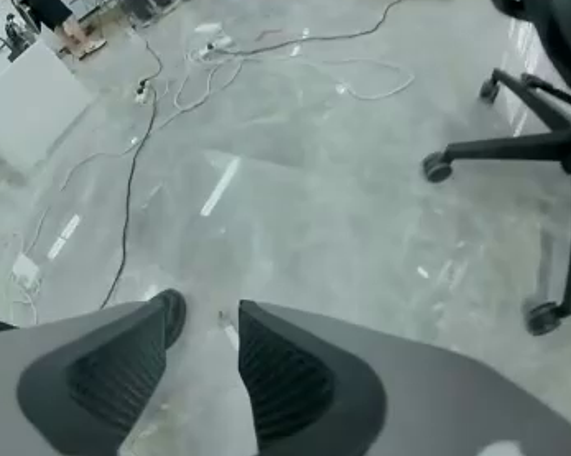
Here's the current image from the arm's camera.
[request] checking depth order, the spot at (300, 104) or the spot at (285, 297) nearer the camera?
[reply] In the depth comparison of the spot at (300, 104) and the spot at (285, 297), the closer one is the spot at (285, 297).
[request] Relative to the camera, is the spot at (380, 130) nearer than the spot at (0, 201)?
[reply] Yes
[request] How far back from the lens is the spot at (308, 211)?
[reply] From where the picture was taken, the spot at (308, 211) is about 63.4 cm away.
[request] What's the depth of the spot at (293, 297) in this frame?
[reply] Measured from the camera, the spot at (293, 297) is 55.4 cm away.
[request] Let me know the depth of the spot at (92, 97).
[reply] The estimated depth of the spot at (92, 97) from the camera is 128.0 cm.
